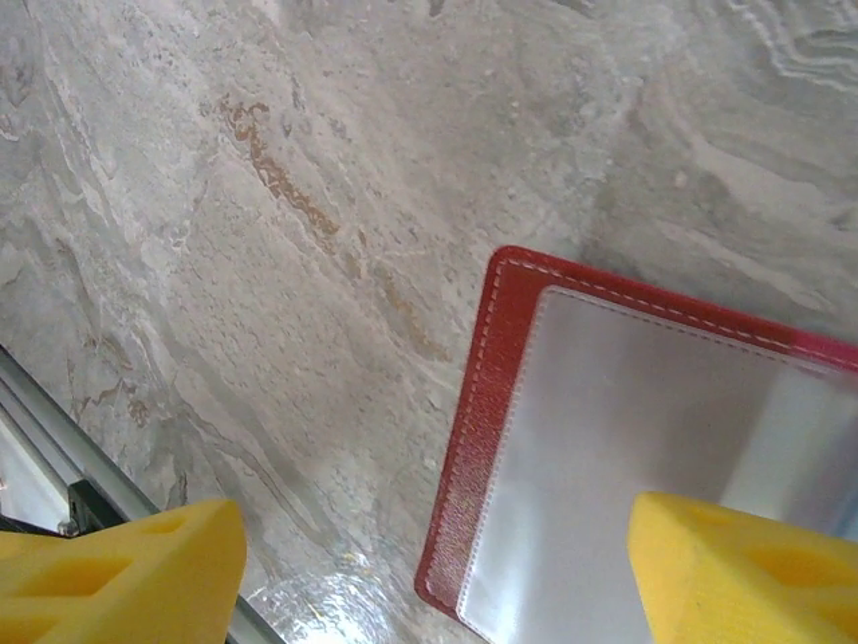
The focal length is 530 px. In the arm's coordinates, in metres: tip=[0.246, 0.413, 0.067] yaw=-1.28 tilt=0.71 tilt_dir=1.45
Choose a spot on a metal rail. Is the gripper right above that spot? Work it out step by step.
Metal rail: at (54, 430)
Where the gripper would land: (534, 451)
Error right in the image ~ -0.385 m
Error up in the image ~ -0.084 m (as if seen from straight overhead; perspective puts the point's pixel above the landing spot)
Image right, in the arm's axes = (cos(yaw), sin(yaw)) = (cos(-1.28), sin(-1.28)) = (0.287, -0.958)
Image up, in the arm's axes = (-sin(yaw), cos(yaw)) = (0.958, 0.287)
Move = error right * image right + error up * image up = -0.385 * (0.287, -0.958) + (-0.084) * (0.958, 0.287) = (-0.191, 0.345) m
Target = tip + move = (0.246, 0.413) + (-0.191, 0.345) = (0.055, 0.758) m
Distance to move = sqrt((-0.191)**2 + 0.345**2) = 0.394 m
Lined up (within 0.02 m)? 0.394 >= 0.02, so no
